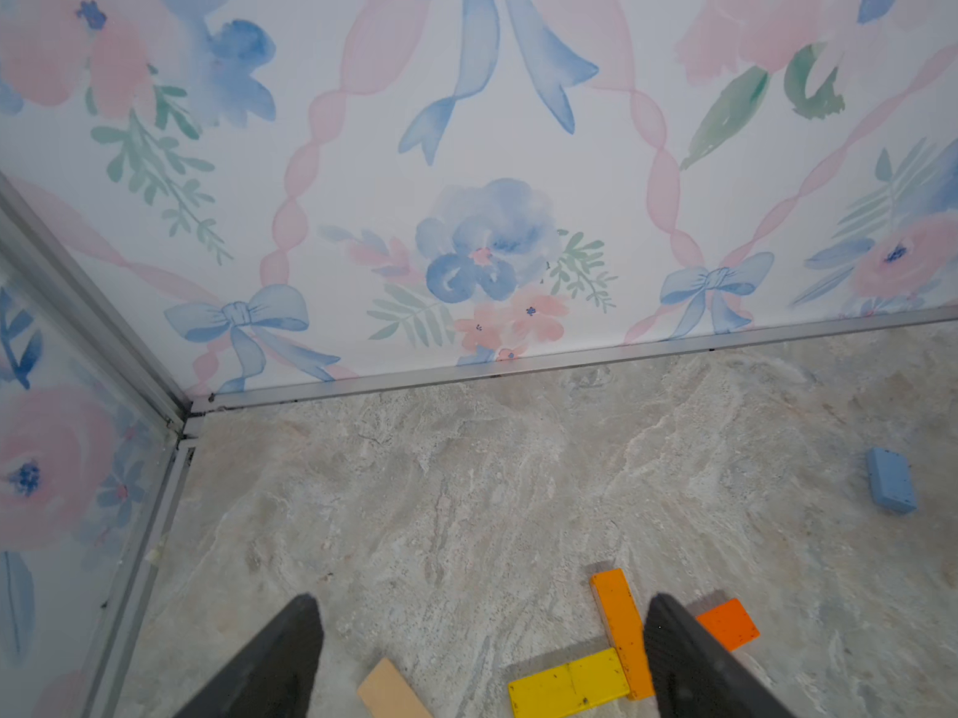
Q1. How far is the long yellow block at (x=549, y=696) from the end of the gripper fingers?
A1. 0.282 meters.

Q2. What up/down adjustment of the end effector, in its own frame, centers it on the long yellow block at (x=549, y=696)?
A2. Down by 0.254 meters.

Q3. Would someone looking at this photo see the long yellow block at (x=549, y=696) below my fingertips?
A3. Yes.

